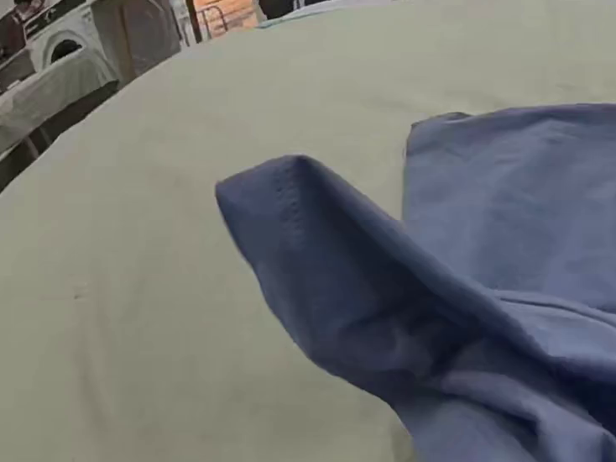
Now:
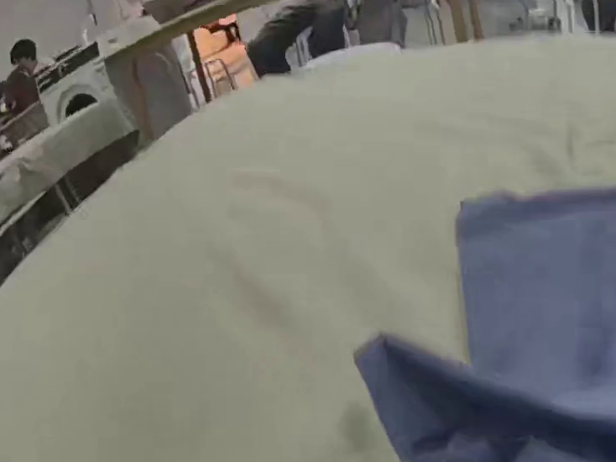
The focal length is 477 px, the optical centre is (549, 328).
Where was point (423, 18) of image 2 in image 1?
out of view
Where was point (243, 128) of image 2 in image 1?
[182, 90]
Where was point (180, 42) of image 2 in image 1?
out of view
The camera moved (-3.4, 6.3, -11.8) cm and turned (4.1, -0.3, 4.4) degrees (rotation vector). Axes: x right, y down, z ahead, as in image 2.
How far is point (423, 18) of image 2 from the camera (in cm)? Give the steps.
In image 1: out of view, so can't triangulate
Estimated depth ≈ 210.1 cm
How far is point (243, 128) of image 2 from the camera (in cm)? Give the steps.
In image 1: (182, 90)
Lens distortion: too large to triangulate
Estimated depth ≈ 60.0 cm
